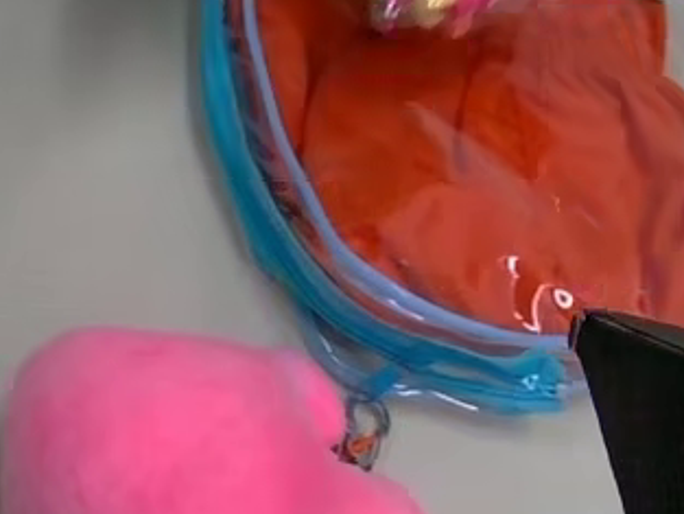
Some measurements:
Is the spot at pixel (647, 477) nearer the camera than the spot at pixel (578, 176) is? Answer yes or no. -> Yes
Work out how far the spot at pixel (195, 62) is from the camera's viewpoint. -> 319 millimeters
Work out how far the spot at pixel (503, 335) is from the camera's viewpoint. -> 241 millimeters
How far into the scene is the spot at pixel (267, 152), counting from the camera? -> 269 millimeters
Tell me the distance from the viewpoint to the spot at pixel (267, 217). -> 259 millimeters
Quick sanity check: the spot at pixel (501, 403) more than 520 millimeters out from the camera? Answer yes or no. -> No
